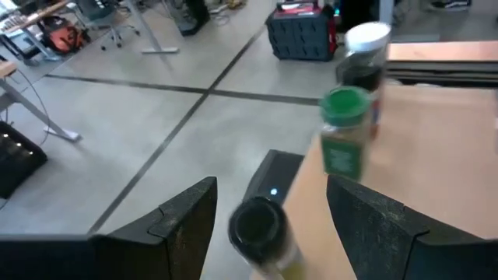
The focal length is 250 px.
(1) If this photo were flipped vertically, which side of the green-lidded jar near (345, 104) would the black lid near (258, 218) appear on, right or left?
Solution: Left.
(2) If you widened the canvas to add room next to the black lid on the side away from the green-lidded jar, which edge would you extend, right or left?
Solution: Left.
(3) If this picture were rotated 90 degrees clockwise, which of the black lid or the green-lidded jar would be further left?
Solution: The black lid.
